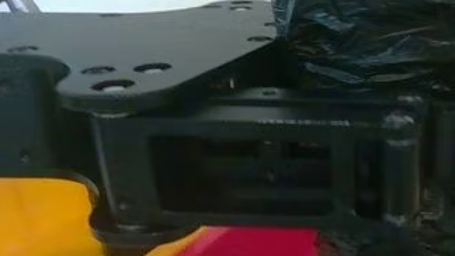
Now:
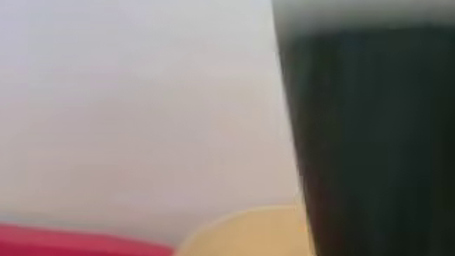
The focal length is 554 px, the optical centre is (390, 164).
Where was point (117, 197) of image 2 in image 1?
out of view
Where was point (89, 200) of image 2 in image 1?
hidden
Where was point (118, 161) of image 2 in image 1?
out of view
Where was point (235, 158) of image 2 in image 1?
out of view
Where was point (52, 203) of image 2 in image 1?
hidden
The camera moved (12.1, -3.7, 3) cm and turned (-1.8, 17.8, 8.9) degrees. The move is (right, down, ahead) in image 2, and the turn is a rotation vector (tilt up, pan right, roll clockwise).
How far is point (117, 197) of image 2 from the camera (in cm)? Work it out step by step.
Same point in image 1: out of view, so can't triangulate
Depth ~ 41.9 cm
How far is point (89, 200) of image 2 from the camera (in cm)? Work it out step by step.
Same point in image 1: hidden, so can't triangulate
Depth ~ 42.3 cm
